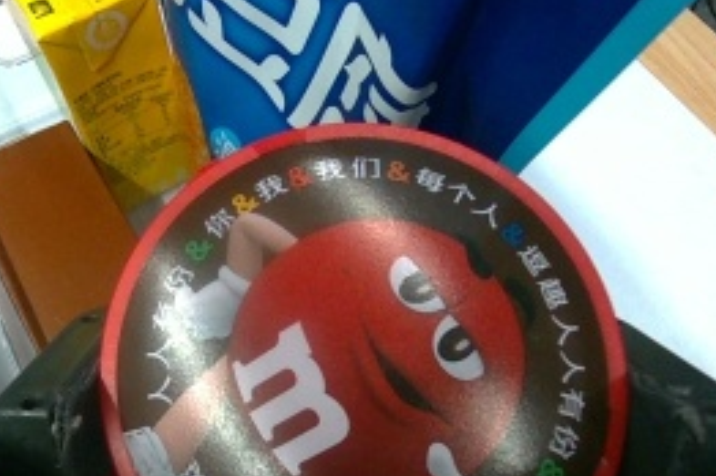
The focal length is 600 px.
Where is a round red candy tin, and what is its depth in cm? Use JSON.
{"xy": [364, 370], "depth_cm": 7.9}
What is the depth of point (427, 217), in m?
0.082
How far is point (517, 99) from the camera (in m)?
0.093
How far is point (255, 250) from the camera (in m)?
0.082
